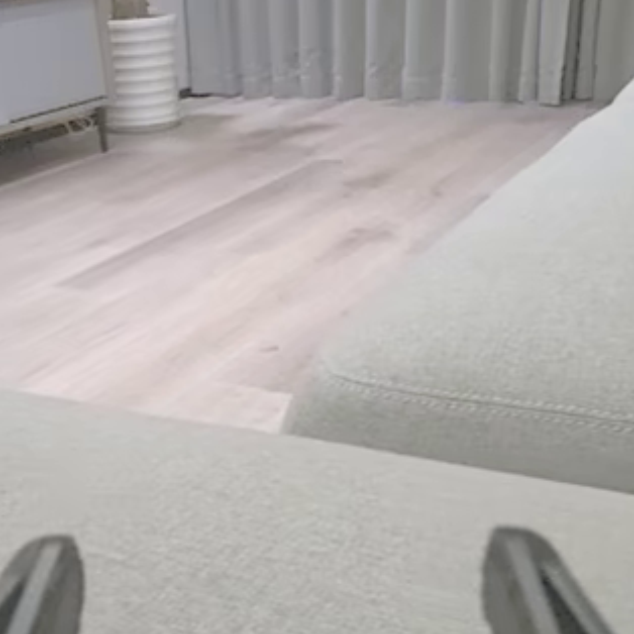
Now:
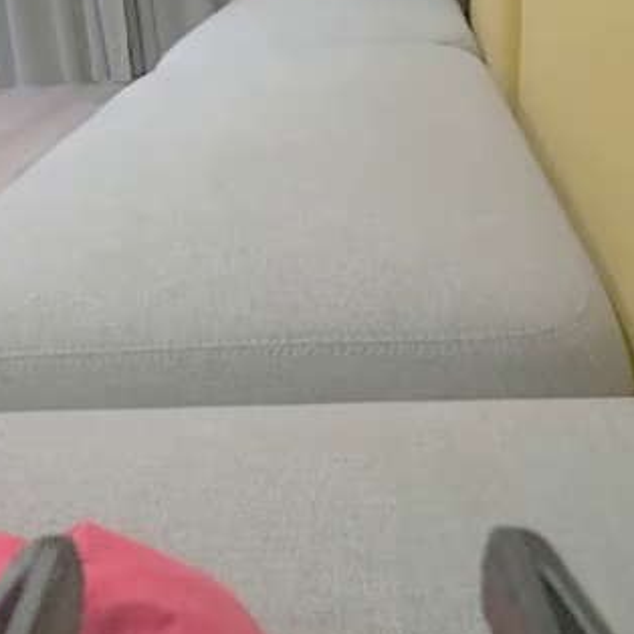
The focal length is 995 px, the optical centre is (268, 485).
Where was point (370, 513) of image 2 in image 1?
out of view
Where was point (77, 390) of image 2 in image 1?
[562, 453]
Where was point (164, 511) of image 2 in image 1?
out of view
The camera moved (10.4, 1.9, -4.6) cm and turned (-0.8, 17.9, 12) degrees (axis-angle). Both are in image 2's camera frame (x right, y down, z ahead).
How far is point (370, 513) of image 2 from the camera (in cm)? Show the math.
Match in image 1: out of view, so can't triangulate
Depth ≈ 37.5 cm
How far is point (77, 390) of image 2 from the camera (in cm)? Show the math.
Match in image 1: (562, 453)
Lens distortion: small
Corrected for the turn = (562, 453) rotated by (0.8, -17.9, -12) degrees = (231, 414)
Parallax in x = 231 - 77 = 154 px
Pixels from centre = 231 - 268 = -37 px
Depth = (focal length * move right - pixels from centre * move ahead) / parallax = (995 * 10.4 - (-37) * (-4.6)) / 154 = (10348 - 170.2) / 154 = 10177.8 / 154 = 66.1 cm
